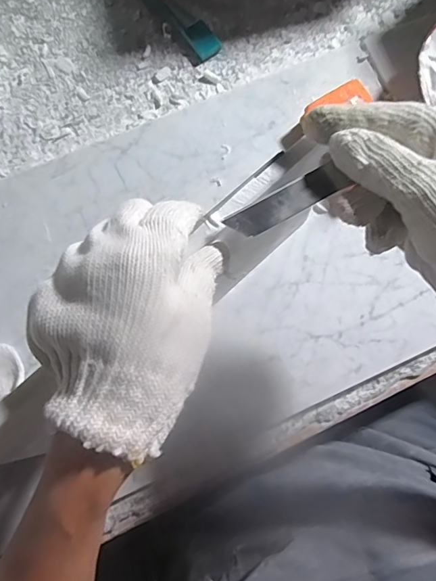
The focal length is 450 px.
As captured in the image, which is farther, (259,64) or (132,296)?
(259,64)

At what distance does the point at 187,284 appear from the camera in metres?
0.232

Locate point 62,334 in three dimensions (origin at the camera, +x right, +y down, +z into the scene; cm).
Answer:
(-7.3, 2.0, 20.8)

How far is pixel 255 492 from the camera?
16.20 inches

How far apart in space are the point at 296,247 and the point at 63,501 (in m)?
0.289

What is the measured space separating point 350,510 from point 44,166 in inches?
15.57

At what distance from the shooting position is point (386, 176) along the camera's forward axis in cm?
23.3

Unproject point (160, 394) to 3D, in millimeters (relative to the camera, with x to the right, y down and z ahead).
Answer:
(-26, 47, 204)

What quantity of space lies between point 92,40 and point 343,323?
1.240 feet

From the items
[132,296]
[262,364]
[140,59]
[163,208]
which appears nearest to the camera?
[132,296]

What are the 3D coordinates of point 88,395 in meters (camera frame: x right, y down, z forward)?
(-0.059, 0.048, 0.204)

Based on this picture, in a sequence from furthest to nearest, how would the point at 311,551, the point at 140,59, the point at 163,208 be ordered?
the point at 140,59 → the point at 311,551 → the point at 163,208

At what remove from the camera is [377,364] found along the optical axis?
0.403 m

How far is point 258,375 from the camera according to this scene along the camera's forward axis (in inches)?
15.88

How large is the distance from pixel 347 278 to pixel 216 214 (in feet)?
0.643

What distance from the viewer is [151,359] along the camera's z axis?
0.202m

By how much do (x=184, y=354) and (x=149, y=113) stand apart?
1.017 ft

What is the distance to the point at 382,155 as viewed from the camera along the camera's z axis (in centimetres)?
23.5

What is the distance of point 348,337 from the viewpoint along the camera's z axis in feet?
1.338

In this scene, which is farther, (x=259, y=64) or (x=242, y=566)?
(x=259, y=64)

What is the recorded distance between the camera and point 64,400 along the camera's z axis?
0.684ft

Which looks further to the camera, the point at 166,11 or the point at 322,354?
the point at 166,11

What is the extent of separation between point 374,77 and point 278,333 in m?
0.276
